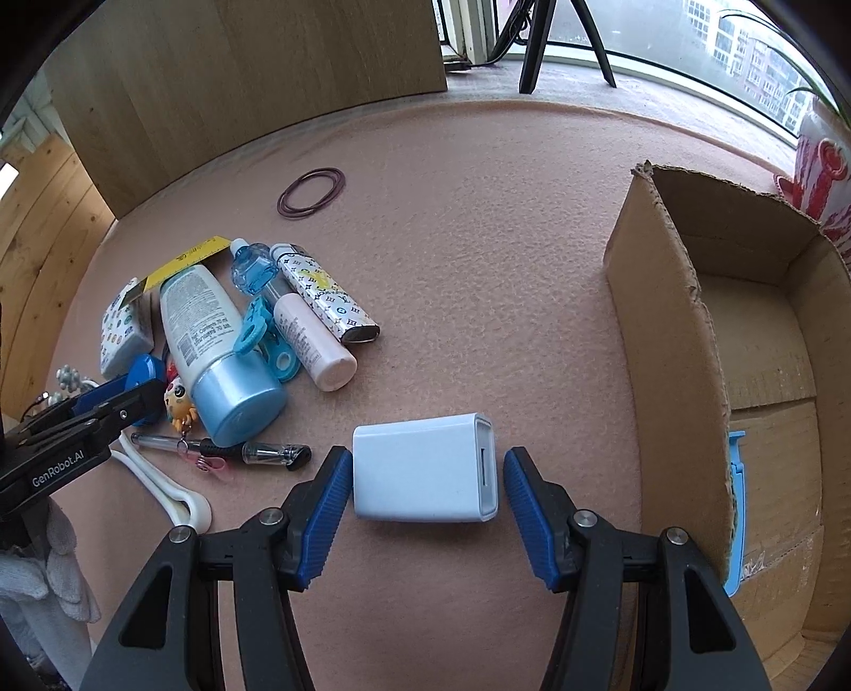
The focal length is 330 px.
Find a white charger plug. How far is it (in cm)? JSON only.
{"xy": [432, 469], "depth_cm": 10.1}
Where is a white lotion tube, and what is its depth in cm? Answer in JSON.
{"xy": [326, 361], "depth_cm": 12.8}
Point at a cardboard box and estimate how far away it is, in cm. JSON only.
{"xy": [681, 264], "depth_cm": 7.2}
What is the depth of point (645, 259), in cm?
9.5
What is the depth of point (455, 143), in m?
0.20
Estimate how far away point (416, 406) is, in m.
0.14
